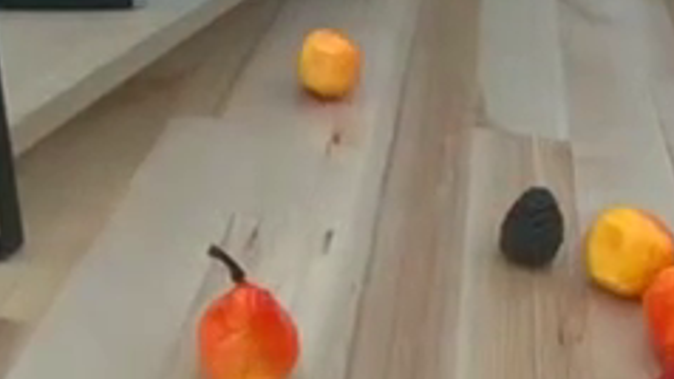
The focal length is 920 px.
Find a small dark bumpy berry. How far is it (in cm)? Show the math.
Location: (533, 227)
Edges: (530, 190), (530, 267)
Size in the image = 267 - 190 = 77 px
Real size ≈ 2.8 cm
Distance = focal length · real size / size in the image = 920 · 2.8 / 77 = 33.5 cm
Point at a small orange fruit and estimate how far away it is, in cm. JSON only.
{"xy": [332, 52], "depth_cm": 41.5}
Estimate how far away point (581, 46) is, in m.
0.504
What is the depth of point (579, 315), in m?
0.314
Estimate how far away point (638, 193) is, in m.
0.382
